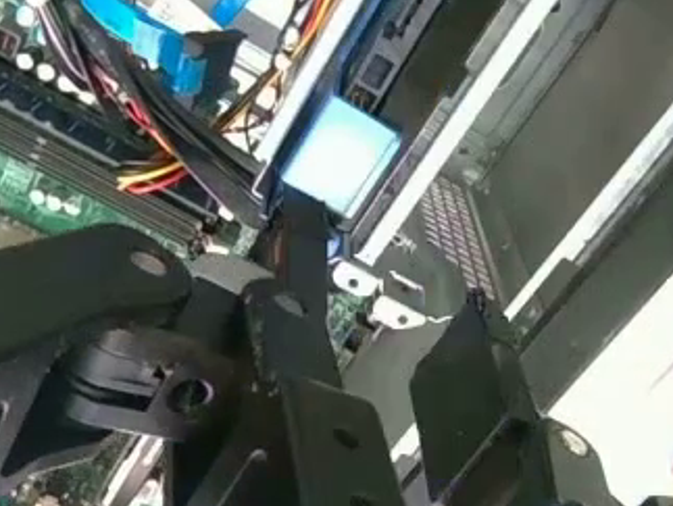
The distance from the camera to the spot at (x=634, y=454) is 45 centimeters.
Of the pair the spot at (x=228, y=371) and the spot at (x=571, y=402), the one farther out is the spot at (x=571, y=402).
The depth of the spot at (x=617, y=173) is 21 centimeters.
